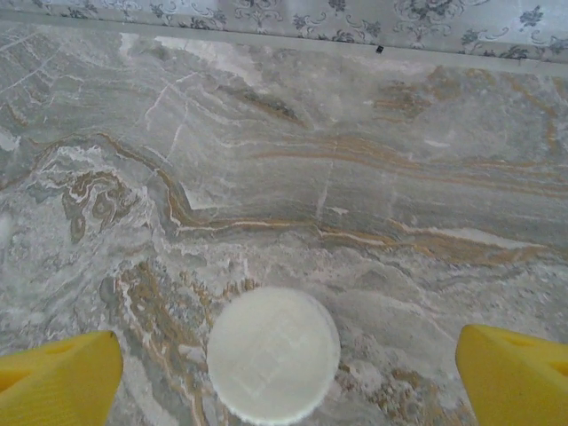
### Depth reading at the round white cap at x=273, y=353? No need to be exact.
0.11 m.

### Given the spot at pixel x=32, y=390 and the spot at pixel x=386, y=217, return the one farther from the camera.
The spot at pixel x=386, y=217.

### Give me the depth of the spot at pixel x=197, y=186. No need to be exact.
0.22 m.

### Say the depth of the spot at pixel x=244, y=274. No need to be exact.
0.20 m.

